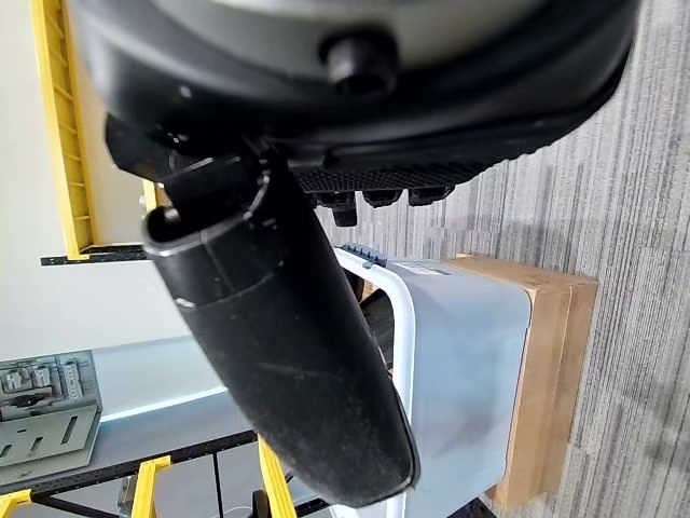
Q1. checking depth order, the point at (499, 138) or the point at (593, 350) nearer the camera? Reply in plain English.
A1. When the point at (499, 138) and the point at (593, 350) are compared by distance to the camera, the closer is the point at (499, 138).

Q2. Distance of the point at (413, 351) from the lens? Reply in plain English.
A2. The point at (413, 351) lies at roughly 38.9 cm from the camera.

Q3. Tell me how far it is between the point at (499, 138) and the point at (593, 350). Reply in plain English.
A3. The segment joining the point at (499, 138) and the point at (593, 350) has a length of 67.6 cm.

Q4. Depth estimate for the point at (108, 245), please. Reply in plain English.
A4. The distance between the lens and the point at (108, 245) is 170.7 cm.

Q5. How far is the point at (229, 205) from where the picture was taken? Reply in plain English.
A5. The camera sees the point at (229, 205) at a depth of 6.2 cm.

